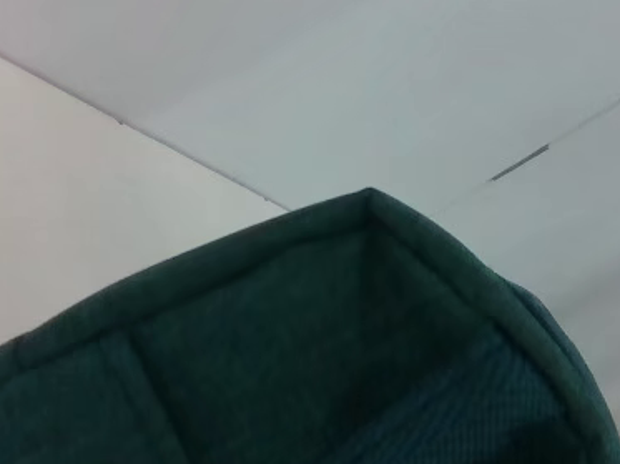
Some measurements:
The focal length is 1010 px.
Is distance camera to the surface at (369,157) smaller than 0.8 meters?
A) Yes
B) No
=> A)
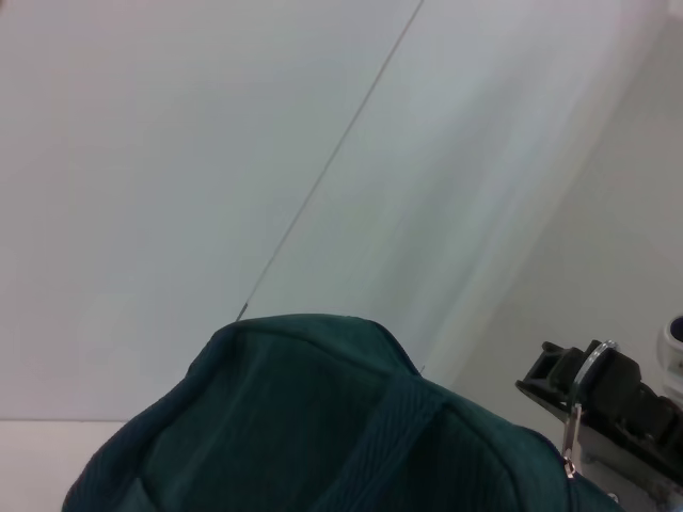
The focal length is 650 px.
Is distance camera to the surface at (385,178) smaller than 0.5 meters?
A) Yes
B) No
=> B)
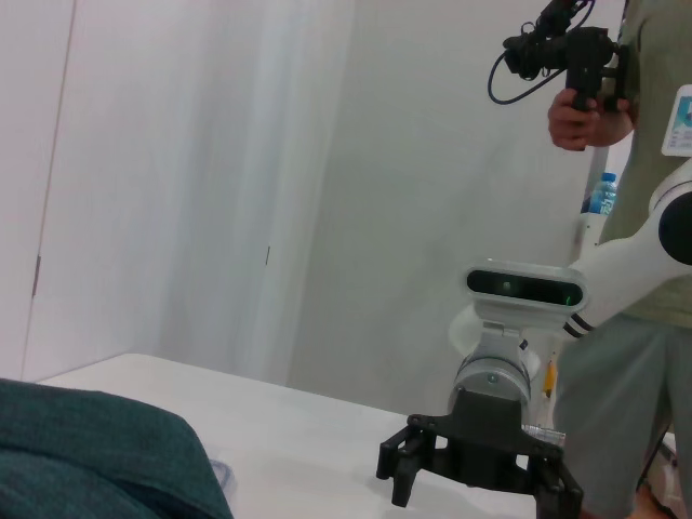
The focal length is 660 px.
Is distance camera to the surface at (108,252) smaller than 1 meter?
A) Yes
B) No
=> A)
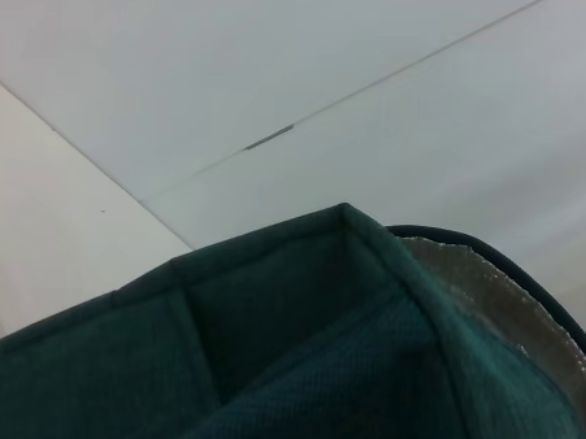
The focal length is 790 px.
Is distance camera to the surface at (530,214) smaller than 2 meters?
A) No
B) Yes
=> B)
